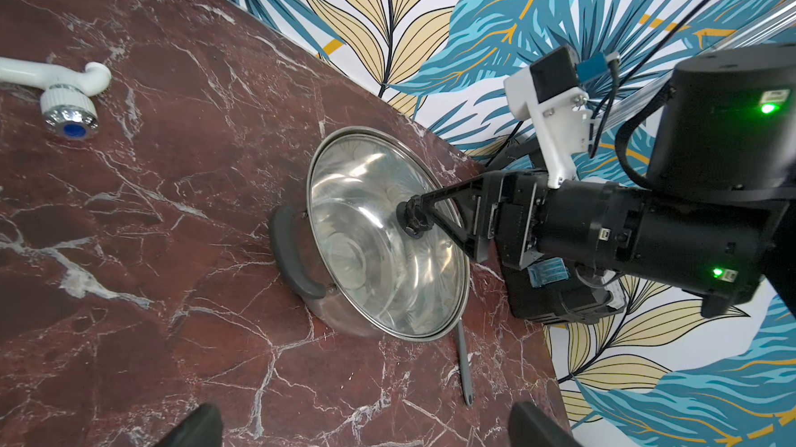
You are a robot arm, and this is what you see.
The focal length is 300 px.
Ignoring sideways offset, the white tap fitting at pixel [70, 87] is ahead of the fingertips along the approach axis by 24 cm.
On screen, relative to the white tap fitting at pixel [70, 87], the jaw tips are lower.
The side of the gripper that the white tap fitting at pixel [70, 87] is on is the left.
